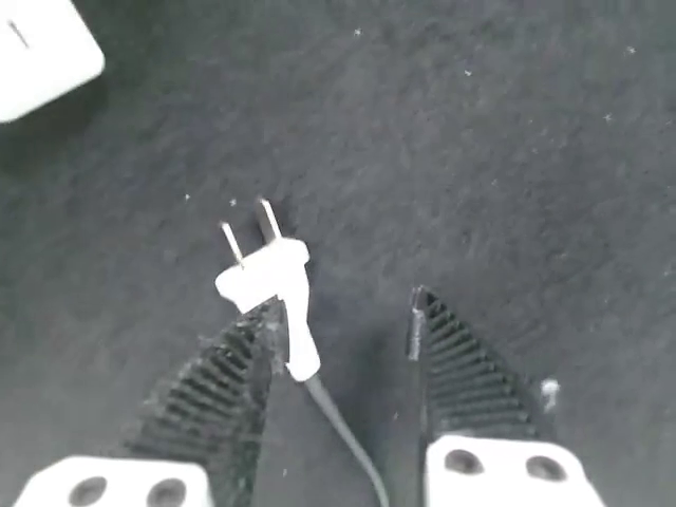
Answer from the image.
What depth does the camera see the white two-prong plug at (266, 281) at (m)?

0.134

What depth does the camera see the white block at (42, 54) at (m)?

0.101

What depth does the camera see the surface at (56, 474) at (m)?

0.071

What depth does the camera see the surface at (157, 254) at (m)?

0.131

